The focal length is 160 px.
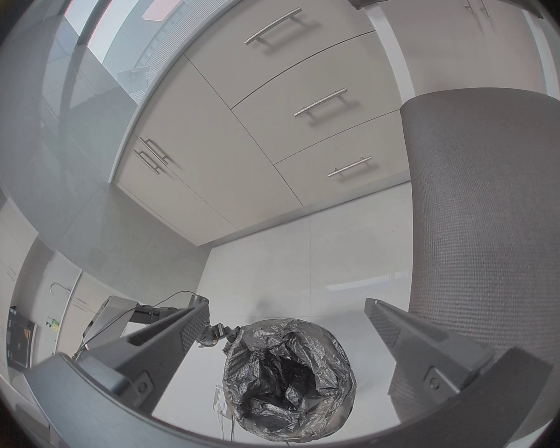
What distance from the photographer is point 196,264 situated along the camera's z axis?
1.005 meters

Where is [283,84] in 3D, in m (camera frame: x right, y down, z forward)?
(0.006, -0.356, 0.343)

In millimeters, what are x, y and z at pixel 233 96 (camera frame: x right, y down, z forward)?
(-130, -350, 375)

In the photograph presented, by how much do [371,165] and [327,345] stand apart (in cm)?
52.9

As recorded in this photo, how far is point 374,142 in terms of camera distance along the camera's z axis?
0.427 m

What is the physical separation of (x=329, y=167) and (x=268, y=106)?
271 millimetres

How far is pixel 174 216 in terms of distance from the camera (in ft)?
2.703

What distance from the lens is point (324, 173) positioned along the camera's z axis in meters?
0.543

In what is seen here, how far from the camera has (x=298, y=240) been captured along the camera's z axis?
73.2 centimetres

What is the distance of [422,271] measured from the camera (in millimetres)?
71

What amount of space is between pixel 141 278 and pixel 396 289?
1106mm

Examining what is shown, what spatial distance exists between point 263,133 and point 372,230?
0.500m

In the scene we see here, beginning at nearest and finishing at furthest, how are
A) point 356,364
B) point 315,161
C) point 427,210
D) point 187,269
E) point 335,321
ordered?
point 427,210, point 356,364, point 335,321, point 315,161, point 187,269

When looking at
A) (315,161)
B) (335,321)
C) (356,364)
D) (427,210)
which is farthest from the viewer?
(315,161)

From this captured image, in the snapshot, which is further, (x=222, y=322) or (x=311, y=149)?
(x=222, y=322)

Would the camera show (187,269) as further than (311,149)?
Yes

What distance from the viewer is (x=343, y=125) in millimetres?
408

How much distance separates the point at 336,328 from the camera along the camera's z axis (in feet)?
1.408

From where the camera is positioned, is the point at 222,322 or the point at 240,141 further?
the point at 222,322

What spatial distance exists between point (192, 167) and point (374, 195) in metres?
0.752

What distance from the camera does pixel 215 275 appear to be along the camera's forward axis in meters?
0.926

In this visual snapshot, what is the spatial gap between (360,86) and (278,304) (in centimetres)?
74.5

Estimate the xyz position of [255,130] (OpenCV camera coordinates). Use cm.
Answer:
(-7.4, -28.1, 45.1)
